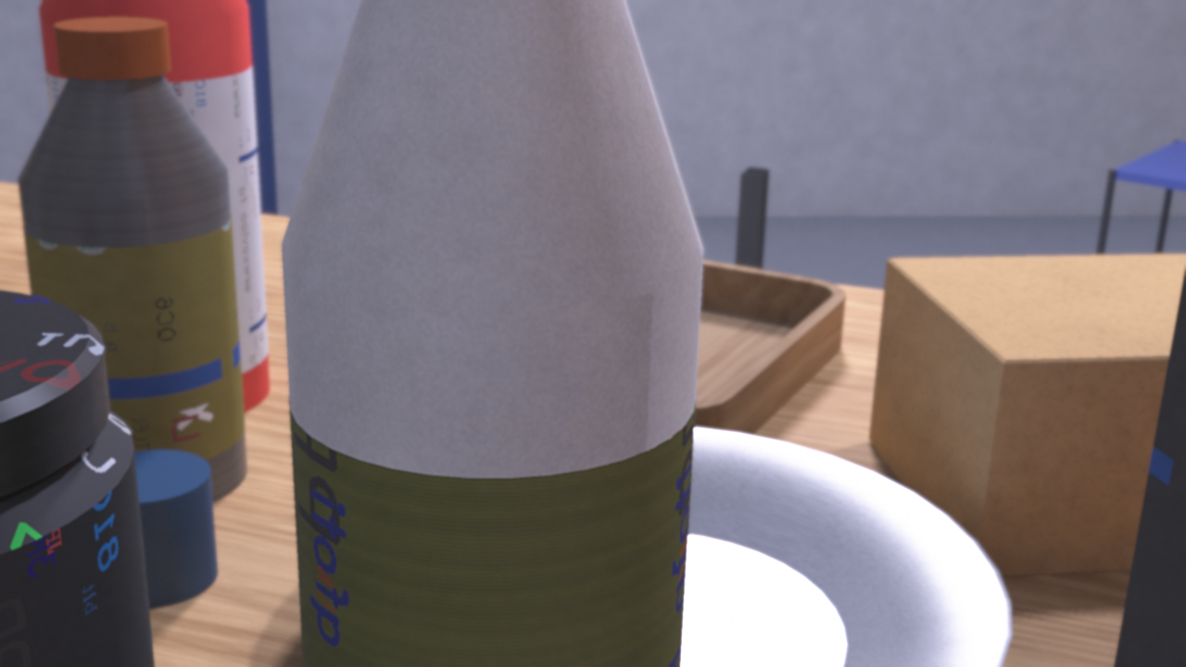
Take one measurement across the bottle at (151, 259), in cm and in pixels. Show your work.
True size ≈ 5.6 cm
Endpoints: (28, 269), (233, 254)
Size in pixels = √((233 − 28)² + (269 − 254)²) = 206 px
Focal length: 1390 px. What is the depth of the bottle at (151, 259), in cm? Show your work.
Distance from the camera = focal length × true size / size in pixels = 1390 × 5.6 / 206 = 37.8 cm
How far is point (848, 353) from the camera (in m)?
0.56
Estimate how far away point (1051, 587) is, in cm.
38.4
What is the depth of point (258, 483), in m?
0.43
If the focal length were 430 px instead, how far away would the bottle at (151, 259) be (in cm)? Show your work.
Distance from the camera = focal length × true size / size in pixels = 430 × 5.6 / 206 = 11.7 cm
